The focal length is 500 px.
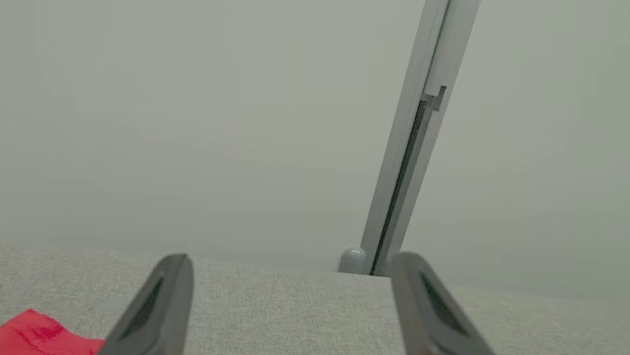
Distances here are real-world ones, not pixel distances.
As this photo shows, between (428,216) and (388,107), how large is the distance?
181mm

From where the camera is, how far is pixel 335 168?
2.336 ft

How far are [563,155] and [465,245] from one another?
19.2 centimetres

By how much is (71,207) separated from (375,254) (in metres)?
0.450

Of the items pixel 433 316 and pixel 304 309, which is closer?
pixel 433 316

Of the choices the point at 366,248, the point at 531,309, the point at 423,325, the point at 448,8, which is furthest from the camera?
the point at 366,248

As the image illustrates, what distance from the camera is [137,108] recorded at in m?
0.648

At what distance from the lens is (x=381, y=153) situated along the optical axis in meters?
0.715

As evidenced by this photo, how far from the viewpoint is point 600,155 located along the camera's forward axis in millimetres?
752

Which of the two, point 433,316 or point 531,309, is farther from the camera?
point 531,309

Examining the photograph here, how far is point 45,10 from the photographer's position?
59.5 cm

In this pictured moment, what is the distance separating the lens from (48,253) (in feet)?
1.254

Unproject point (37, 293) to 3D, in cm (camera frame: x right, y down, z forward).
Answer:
(-18.6, 7.7, 32.2)

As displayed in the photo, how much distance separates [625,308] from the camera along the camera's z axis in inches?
19.61

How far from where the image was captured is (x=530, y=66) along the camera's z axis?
2.288 feet

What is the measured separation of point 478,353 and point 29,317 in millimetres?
256

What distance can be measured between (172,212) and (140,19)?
25.4 centimetres

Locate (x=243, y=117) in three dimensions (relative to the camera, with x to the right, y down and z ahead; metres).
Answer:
(-0.095, -0.077, 0.670)

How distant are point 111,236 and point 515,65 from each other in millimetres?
606

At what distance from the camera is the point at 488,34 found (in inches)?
26.69

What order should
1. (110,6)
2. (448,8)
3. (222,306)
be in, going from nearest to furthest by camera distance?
(222,306) < (110,6) < (448,8)

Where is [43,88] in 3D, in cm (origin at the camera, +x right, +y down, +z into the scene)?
(-33.7, -11.1, 62.2)
